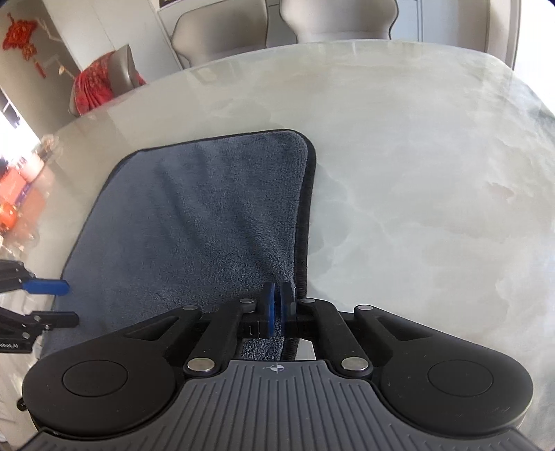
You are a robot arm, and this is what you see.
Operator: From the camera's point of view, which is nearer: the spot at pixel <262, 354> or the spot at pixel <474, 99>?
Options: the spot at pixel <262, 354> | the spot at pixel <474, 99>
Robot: the spot at pixel <262, 354>
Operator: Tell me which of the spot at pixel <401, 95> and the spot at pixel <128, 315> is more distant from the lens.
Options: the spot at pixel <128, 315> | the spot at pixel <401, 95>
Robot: the spot at pixel <401, 95>
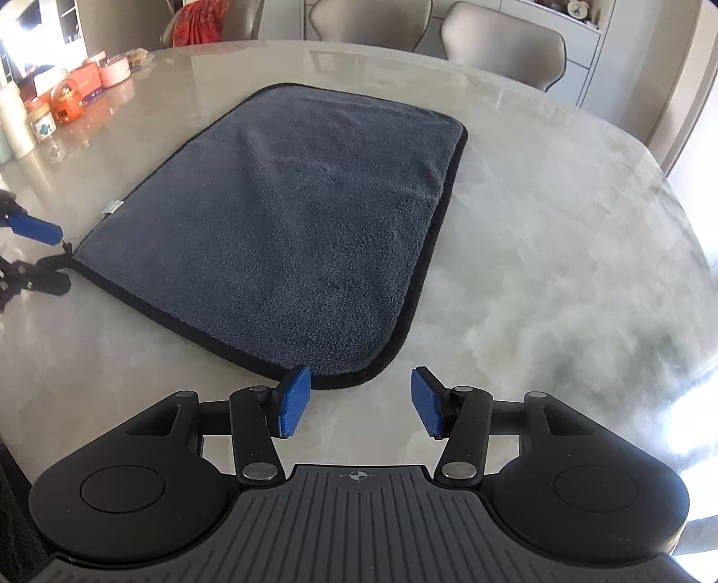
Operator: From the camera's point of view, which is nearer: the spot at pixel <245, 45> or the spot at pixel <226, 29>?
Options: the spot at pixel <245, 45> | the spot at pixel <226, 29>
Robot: the spot at pixel <245, 45>
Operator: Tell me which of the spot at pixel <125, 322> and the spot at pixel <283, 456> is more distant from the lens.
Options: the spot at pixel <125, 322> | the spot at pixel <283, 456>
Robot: the spot at pixel <125, 322>
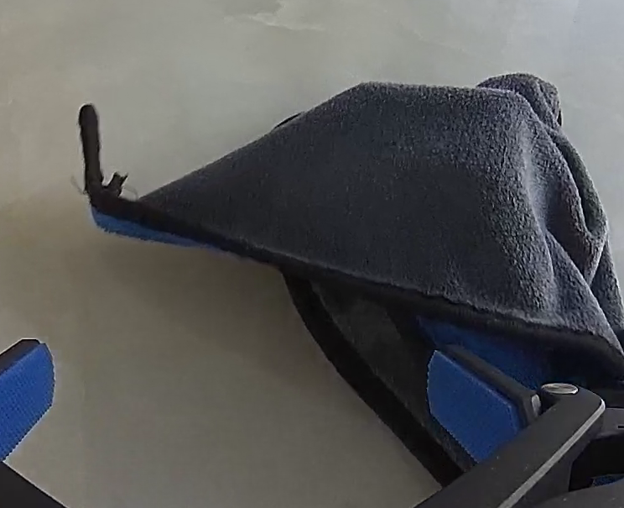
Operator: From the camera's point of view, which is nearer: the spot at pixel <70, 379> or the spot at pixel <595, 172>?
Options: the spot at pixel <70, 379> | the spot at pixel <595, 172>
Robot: the spot at pixel <70, 379>
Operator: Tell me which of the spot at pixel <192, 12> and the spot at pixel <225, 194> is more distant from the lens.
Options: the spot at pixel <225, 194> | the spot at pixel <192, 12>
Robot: the spot at pixel <192, 12>
